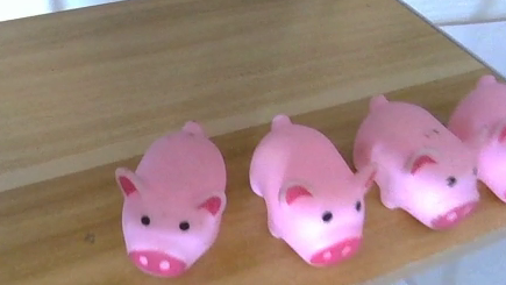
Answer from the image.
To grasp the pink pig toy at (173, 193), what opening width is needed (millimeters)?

39 mm

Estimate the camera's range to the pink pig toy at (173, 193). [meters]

0.133 m

